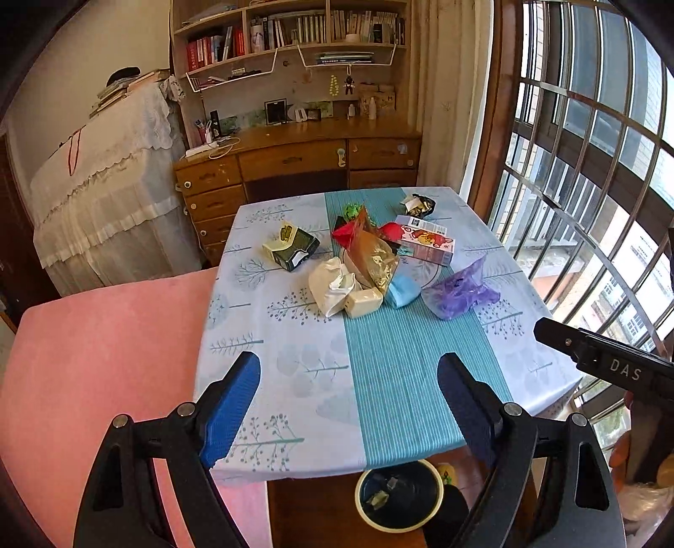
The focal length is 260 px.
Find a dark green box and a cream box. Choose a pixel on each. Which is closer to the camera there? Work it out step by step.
Dark green box: at (293, 248), depth ≈ 52.7 cm
Cream box: at (365, 302), depth ≈ 41.5 cm
Comparison: 41.5 < 52.7
Answer: cream box
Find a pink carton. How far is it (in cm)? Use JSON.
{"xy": [426, 244], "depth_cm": 50.5}
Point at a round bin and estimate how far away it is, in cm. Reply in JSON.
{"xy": [398, 500], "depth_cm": 68.0}
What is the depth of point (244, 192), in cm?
115.6
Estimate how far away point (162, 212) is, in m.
1.060
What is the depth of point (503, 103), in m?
0.661
